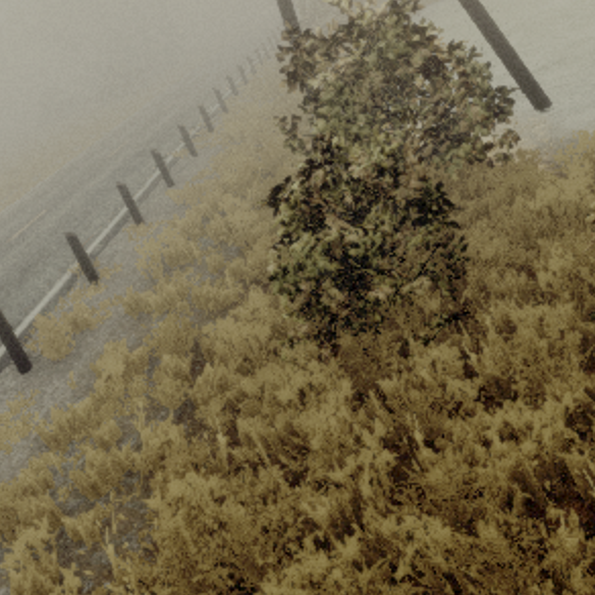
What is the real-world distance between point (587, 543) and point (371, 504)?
1382 millimetres

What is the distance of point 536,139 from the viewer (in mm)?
10292

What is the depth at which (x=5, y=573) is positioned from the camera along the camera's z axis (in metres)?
5.85

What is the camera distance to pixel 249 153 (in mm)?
15113

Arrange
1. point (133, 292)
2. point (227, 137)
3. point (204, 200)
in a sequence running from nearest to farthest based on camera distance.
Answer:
point (133, 292) → point (204, 200) → point (227, 137)

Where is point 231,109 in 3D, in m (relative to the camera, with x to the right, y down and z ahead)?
(-2.41, -6.84, 22.59)

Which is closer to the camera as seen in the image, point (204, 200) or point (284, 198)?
point (284, 198)

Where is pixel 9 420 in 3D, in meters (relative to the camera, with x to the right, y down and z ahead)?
(-3.54, 1.45, 8.11)

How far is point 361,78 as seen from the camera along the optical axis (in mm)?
8168

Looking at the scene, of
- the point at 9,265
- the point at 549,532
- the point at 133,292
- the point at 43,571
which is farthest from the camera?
the point at 9,265

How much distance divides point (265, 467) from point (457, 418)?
1.78 meters

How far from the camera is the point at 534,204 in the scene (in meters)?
7.17

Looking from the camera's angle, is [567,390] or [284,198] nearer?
[567,390]

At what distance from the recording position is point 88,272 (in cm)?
1141

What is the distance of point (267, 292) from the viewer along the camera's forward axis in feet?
28.8

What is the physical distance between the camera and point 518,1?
2247cm

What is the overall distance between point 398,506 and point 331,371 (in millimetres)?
1302

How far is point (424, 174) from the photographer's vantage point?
563 cm

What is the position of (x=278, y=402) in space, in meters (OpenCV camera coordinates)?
(-0.21, 0.92, 6.42)

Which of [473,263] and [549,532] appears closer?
[549,532]

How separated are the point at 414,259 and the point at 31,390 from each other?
5.09m

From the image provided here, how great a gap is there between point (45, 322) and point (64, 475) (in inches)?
115

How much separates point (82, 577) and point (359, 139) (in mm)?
6081
